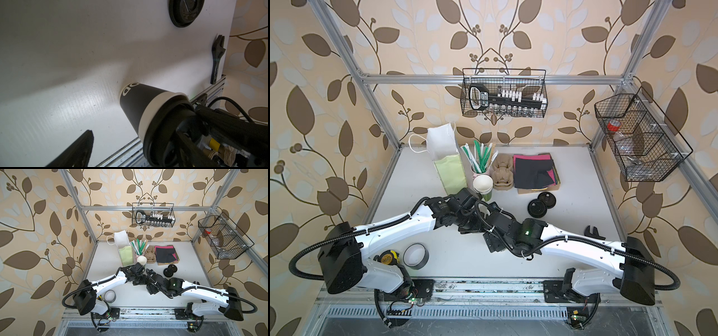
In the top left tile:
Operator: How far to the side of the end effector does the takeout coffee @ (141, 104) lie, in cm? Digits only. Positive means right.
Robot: 1.2
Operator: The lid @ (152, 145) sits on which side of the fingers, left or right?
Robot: right
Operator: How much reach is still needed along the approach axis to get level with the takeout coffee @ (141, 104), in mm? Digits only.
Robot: 42
